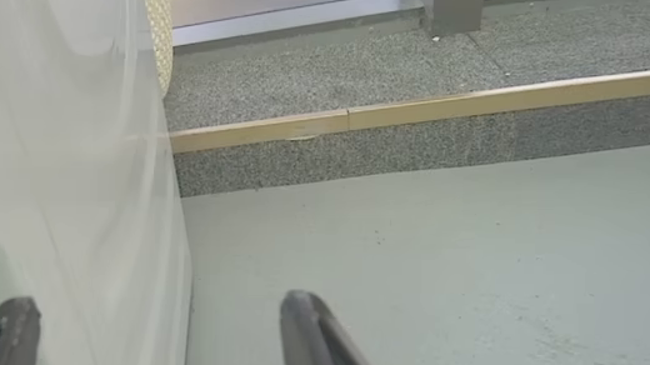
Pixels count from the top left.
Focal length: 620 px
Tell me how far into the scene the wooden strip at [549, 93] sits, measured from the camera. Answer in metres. Estimated at 0.983 metres.
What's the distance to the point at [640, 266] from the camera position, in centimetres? It's about 82.0 centimetres away.
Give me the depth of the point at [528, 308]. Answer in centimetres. 76.3 centimetres, roughly.
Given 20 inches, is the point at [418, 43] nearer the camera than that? no
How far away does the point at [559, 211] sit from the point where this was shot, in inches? Around 36.0 inches.
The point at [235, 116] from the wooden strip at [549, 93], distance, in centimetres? About 44.2 centimetres.
